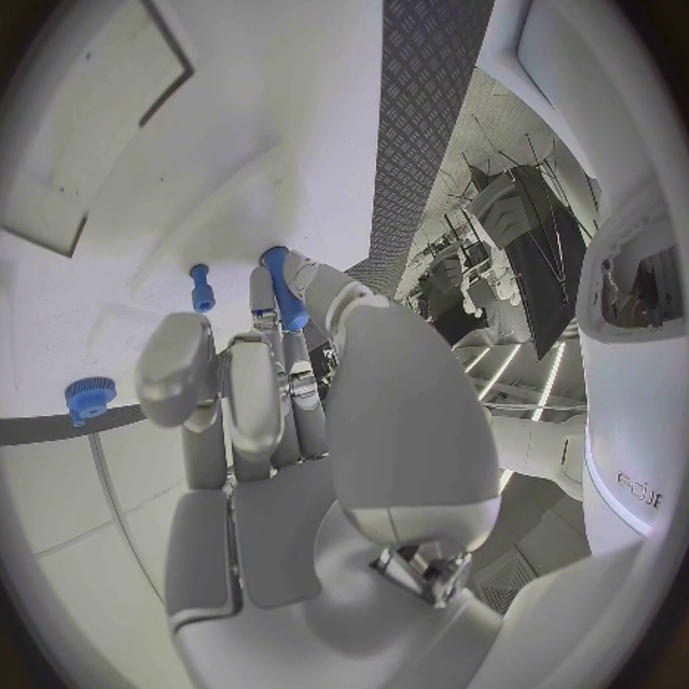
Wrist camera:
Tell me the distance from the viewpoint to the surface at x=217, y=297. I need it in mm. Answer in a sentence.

In this image, the depth of the surface at x=217, y=297 is roughly 133 millimetres.

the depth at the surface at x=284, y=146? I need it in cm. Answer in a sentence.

The camera sees the surface at x=284, y=146 at a depth of 7.1 centimetres.

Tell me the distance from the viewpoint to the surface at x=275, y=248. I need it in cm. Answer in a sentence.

The range from the camera to the surface at x=275, y=248 is 12.7 centimetres.

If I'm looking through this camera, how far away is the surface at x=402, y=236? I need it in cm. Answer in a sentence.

The surface at x=402, y=236 lies at roughly 24.1 centimetres from the camera.

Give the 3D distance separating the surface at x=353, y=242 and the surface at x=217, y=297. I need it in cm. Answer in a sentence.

The real-world distance between the surface at x=353, y=242 and the surface at x=217, y=297 is approximately 12.9 centimetres.

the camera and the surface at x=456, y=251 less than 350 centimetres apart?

Yes

